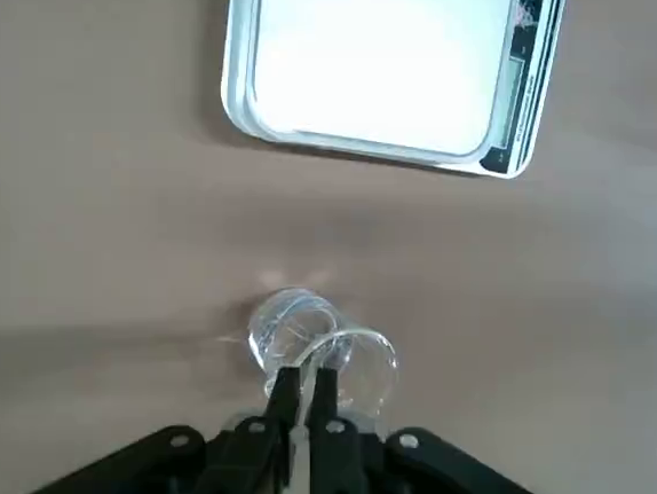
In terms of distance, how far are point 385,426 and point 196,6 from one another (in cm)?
28.1

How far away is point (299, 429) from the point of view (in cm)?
13.3

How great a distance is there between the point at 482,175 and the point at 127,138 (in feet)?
0.718

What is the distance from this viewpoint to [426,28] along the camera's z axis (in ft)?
0.723

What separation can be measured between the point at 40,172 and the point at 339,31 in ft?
0.485

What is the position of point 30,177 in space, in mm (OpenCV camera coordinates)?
(-131, -31, 195)

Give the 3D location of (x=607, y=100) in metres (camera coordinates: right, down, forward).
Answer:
(0.213, -0.112, 0.335)

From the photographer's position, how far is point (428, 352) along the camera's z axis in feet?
1.030

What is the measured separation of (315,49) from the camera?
20.0 cm

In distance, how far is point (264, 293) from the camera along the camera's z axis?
0.831ft

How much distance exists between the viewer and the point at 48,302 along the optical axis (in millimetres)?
208

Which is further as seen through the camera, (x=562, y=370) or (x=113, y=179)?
(x=562, y=370)

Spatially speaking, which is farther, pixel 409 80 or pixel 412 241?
pixel 412 241

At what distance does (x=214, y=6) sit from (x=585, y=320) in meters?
0.372

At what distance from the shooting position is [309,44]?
0.198 m

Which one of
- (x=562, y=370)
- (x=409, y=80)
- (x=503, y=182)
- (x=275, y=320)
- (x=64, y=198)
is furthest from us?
(x=562, y=370)

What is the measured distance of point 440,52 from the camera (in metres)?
0.226
